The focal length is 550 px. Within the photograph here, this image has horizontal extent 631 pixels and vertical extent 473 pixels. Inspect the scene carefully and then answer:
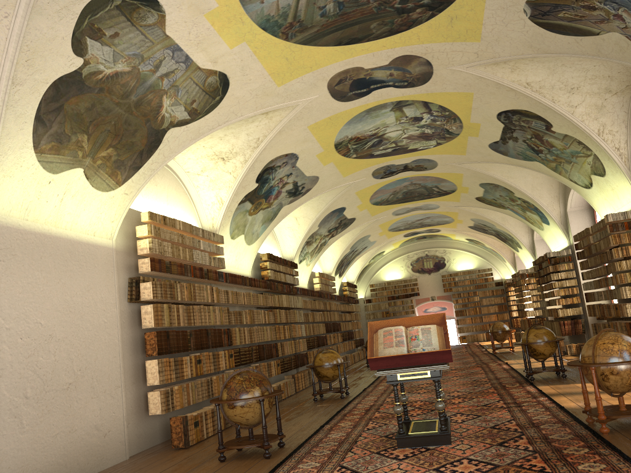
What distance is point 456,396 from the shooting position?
507 inches

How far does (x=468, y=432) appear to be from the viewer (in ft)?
29.0

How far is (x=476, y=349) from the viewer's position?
28.8 m

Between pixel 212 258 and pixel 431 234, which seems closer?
pixel 212 258

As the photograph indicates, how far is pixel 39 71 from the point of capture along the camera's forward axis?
7.66 meters

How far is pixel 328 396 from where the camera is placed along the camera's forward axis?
16167 mm

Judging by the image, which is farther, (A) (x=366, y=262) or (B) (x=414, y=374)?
(A) (x=366, y=262)

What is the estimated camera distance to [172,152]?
11.4 m

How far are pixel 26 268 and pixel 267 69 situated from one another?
581cm

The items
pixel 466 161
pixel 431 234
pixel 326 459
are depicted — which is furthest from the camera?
pixel 431 234

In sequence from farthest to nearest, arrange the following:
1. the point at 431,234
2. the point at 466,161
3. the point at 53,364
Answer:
1. the point at 431,234
2. the point at 466,161
3. the point at 53,364

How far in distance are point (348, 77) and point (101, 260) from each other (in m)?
6.58

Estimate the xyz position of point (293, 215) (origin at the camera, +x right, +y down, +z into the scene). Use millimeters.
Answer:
(-870, -1255, 21727)

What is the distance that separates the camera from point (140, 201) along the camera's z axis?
12.3 m

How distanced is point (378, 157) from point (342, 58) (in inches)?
286

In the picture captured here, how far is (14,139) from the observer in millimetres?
7949

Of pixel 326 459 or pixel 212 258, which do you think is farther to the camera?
pixel 212 258

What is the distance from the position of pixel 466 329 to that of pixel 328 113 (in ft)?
87.5

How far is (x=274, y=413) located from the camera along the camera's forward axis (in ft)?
45.9

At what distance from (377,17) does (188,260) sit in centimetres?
669

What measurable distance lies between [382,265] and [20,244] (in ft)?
107

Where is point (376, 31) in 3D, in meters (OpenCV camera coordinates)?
(1.18, -4.18, 10.59)

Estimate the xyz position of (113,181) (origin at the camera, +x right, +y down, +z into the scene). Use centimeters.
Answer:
(-382, -125, 1034)
